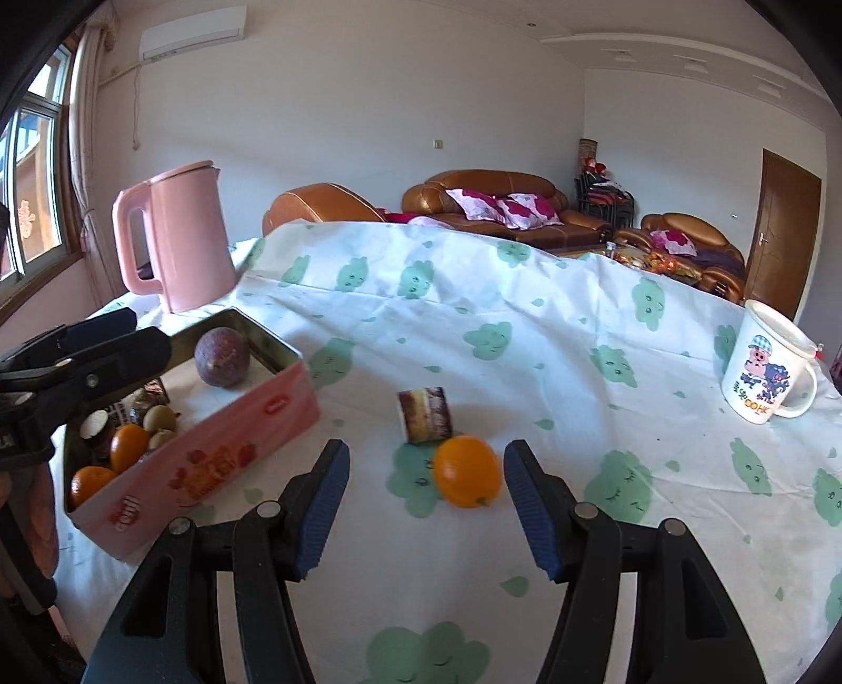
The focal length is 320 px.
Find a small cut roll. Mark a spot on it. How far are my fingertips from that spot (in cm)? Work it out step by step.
Where the fingertips would meet: at (427, 451), depth ≈ 12.9 cm
Small cut roll: at (424, 413), depth ≈ 18.5 cm
Forward = object depth − fingertip depth = 18.5 − 12.9 = 5.6 cm
Right of the fingertips ≈ -0.1 cm
Down from the fingertips ≈ -0.7 cm
Total distance = √(forward² + right² + down²) = √(5.6² + (-0.1)² + (-0.7)²) = 5.6 cm
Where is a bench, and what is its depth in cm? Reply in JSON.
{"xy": [552, 337], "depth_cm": 28.8}
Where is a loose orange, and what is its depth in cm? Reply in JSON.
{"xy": [467, 478], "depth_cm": 15.1}
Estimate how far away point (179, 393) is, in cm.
22.9
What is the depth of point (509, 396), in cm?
23.5
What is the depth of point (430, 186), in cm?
243.4
